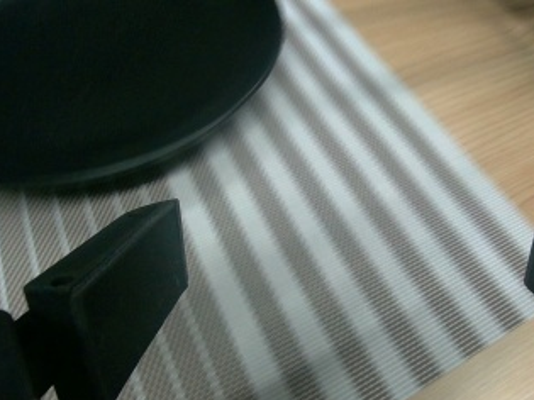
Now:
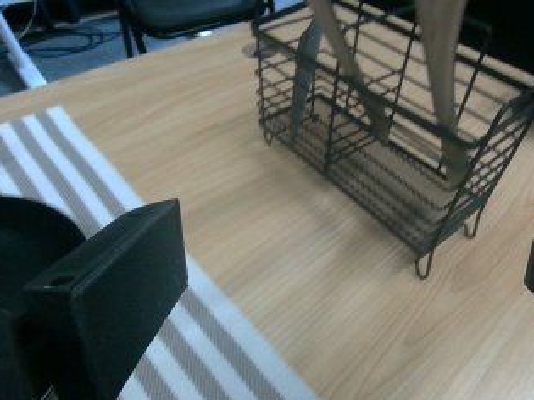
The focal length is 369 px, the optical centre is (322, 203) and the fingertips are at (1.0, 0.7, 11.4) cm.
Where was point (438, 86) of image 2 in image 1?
out of view
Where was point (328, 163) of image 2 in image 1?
out of view
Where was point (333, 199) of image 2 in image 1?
[529, 26]
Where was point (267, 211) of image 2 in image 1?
[451, 22]
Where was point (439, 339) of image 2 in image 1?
out of view
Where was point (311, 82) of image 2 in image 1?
out of view
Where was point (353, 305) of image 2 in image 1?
out of view
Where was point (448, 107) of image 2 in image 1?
out of view
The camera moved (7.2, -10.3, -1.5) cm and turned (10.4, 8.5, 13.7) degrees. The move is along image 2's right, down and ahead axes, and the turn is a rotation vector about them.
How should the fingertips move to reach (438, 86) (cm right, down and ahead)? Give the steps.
In image 1: out of view, so can't triangulate
Depth by eye ≈ 15.4 cm
Right of the camera = (x - centre x) * depth / focal length = (438 - 322) * 15.4 / 369 = 4.8 cm
Down from the camera = (y - centre y) * depth / focal length = (86 - 203) * 15.4 / 369 = -4.9 cm
Offset = (right, down, depth) - fingertips = (4.8, -4.9, 15.4) - (1.0, 0.7, 11.4) = (3.8, -5.6, 4.0) cm
Would closing now pinch that exact spot? no
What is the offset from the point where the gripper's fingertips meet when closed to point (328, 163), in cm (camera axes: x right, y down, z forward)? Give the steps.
In image 1: out of view, so can't triangulate
Depth by eye ≈ 30.5 cm
Right of the camera = (x - centre x) * depth / focal length = (328 - 322) * 30.5 / 369 = 0.5 cm
Down from the camera = (y - centre y) * depth / focal length = (163 - 203) * 30.5 / 369 = -3.3 cm
Offset = (right, down, depth) - fingertips = (0.5, -3.3, 30.5) - (1.0, 0.7, 11.4) = (-0.5, -4.0, 19.1) cm
Would closing now pinch that exact spot? no
